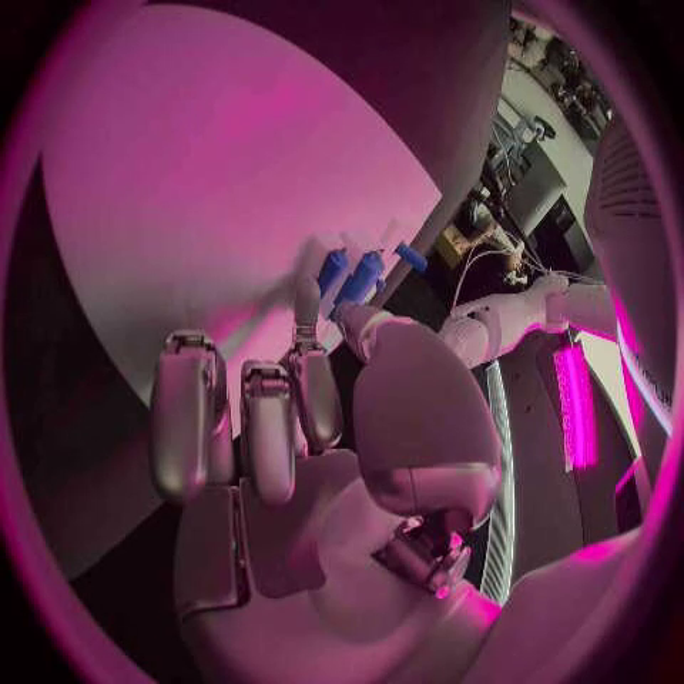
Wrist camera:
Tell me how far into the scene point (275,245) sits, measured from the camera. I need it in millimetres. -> 91
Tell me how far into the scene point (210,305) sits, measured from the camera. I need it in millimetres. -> 81
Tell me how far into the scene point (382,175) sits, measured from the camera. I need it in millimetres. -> 112
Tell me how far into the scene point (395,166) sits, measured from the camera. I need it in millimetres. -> 113
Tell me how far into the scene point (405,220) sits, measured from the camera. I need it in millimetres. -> 208
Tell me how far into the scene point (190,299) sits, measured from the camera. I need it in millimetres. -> 69
